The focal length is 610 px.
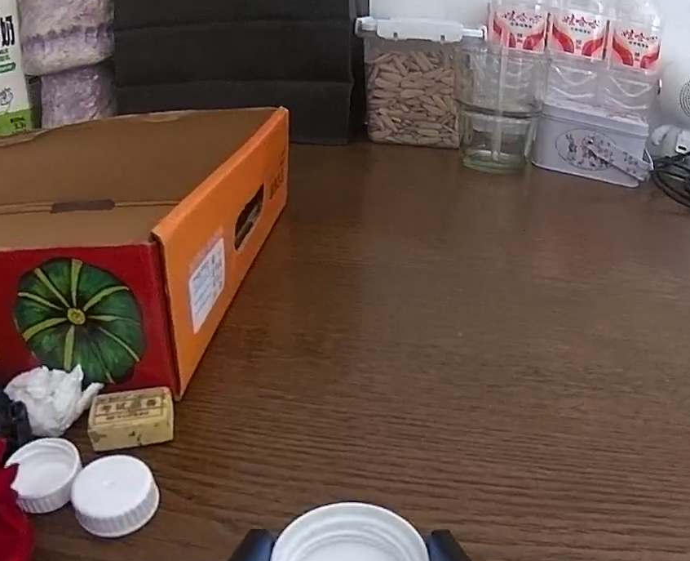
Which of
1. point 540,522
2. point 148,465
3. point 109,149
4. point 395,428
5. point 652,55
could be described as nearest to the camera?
point 540,522

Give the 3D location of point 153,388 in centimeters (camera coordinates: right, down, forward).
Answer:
(-7.5, 4.0, 22.6)

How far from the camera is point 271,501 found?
192 millimetres

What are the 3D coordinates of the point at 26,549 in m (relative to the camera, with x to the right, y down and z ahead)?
(-0.094, 0.073, 0.146)

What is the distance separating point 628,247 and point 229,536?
0.338 meters

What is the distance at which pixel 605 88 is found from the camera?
0.577 metres

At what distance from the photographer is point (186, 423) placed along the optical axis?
0.226 metres

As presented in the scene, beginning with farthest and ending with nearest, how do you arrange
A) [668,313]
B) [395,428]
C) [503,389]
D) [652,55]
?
1. [652,55]
2. [668,313]
3. [503,389]
4. [395,428]

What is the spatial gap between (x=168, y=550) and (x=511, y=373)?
162 millimetres

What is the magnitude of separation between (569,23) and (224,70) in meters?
0.350

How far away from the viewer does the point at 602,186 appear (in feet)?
1.707

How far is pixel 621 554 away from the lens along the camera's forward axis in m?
0.168

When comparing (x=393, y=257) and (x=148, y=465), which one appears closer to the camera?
(x=148, y=465)

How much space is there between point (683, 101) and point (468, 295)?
0.418 m

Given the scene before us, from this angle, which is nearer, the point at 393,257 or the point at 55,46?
the point at 393,257

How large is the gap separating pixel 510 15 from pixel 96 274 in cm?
50.9

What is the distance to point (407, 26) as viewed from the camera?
53.5cm

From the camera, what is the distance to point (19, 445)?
0.655 ft

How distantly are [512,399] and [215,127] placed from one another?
0.281 metres

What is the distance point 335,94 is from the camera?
0.575 meters

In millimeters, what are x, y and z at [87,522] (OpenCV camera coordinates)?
(-85, 75, 173)

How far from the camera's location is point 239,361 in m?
0.265

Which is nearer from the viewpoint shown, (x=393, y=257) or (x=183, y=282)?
(x=183, y=282)
